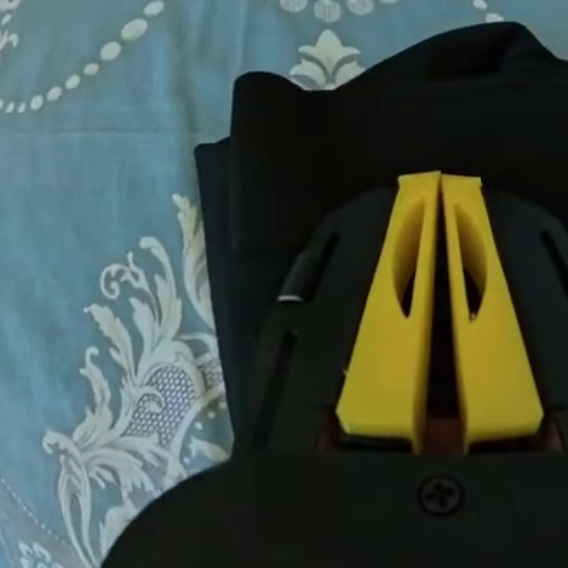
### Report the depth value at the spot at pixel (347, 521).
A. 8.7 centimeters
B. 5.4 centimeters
B. 5.4 centimeters

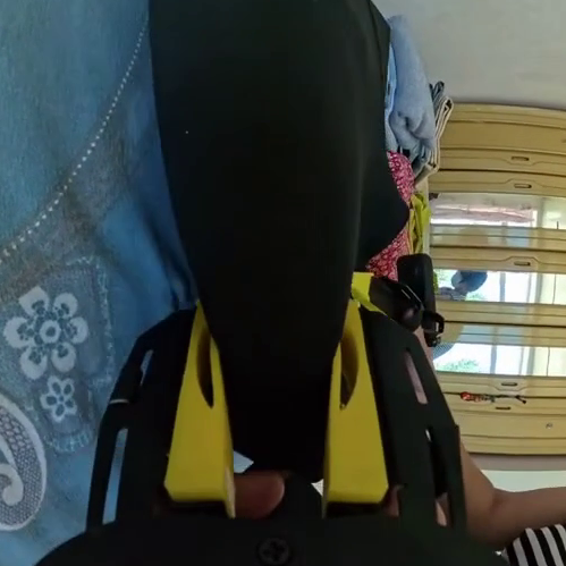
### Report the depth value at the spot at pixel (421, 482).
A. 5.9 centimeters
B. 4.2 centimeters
A. 5.9 centimeters

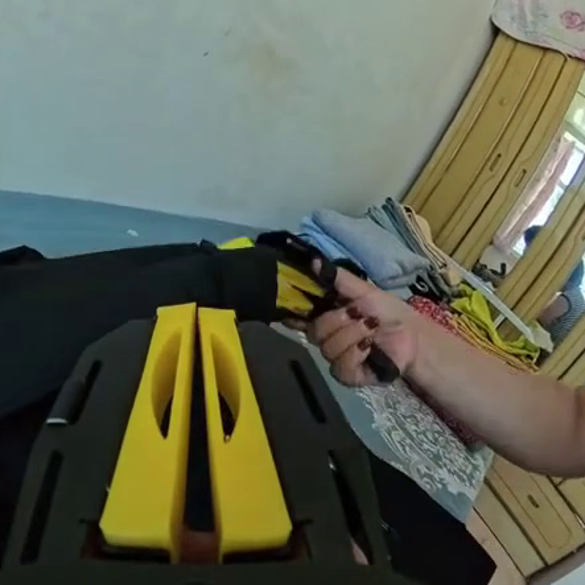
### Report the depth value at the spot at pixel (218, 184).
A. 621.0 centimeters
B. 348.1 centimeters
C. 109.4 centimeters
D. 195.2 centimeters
C. 109.4 centimeters

